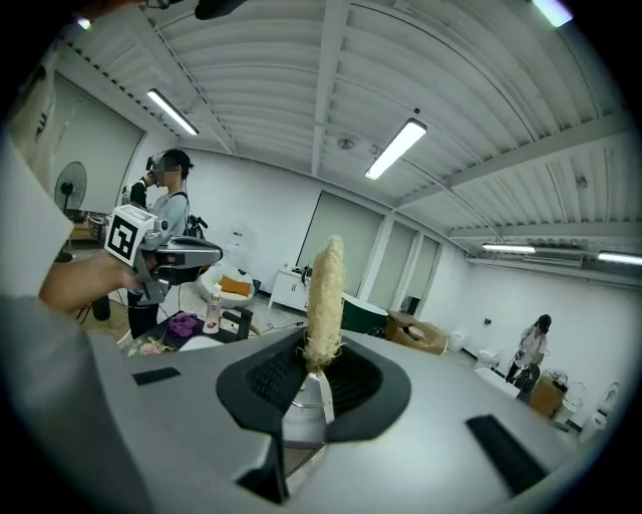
For this image, determine the depth of the spot at pixel (429, 141). (in meters) Reply in plain English.
Answer:
In camera coordinates, the spot at pixel (429, 141) has a depth of 1.29 meters.
Camera distance of the spot at pixel (273, 324)? (in meters) Reply in plain English.
Answer:
Relative to the camera, the spot at pixel (273, 324) sits at a depth of 2.18 meters.
Is the separation between the spot at pixel (255, 189) and the camera under 5 meters? Answer yes or no.
Answer:
yes
What is the depth value of the spot at pixel (252, 151)? (in meters) Reply in plain English.
Answer:
The spot at pixel (252, 151) has a depth from the camera of 2.68 meters.
Depth-wise, the spot at pixel (451, 199) or the spot at pixel (451, 296): which comes first? Reply in plain English.
Answer:
For the spot at pixel (451, 199) versus the spot at pixel (451, 296), closer to the camera is the spot at pixel (451, 199).
the depth at the spot at pixel (205, 292)? (in meters) Reply in plain English.
Answer:
The spot at pixel (205, 292) is at a depth of 1.99 meters.
